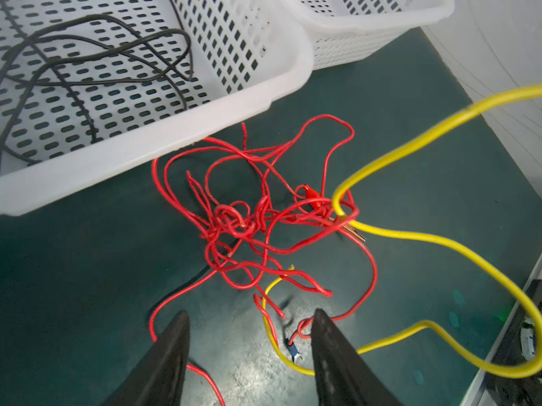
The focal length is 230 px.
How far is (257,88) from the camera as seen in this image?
5.69 inches

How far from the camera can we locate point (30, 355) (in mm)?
145

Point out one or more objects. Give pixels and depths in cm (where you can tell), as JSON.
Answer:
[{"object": "yellow cable", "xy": [438, 129]}, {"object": "red alligator clip", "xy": [310, 193], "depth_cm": 25.6}, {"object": "small blue fork terminal", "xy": [294, 353], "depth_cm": 21.8}]

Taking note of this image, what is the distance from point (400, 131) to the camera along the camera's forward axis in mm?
357

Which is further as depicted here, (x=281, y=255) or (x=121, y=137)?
(x=281, y=255)

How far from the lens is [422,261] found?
30.9cm

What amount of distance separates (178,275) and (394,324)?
0.781 ft

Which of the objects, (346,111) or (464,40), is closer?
(346,111)

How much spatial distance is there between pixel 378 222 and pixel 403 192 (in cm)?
6.6

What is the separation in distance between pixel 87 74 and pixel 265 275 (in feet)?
0.804

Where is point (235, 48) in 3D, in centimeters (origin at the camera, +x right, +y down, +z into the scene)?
(-3.4, -13.7, 20.9)

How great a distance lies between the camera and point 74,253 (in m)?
0.167

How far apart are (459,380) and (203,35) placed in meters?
0.455

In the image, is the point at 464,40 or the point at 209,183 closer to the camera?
the point at 209,183

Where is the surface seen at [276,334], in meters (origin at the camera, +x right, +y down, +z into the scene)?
(0.003, 0.113, 0.215)

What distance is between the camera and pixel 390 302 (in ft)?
0.902

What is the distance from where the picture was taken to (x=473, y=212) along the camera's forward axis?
373mm

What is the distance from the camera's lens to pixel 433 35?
503 mm
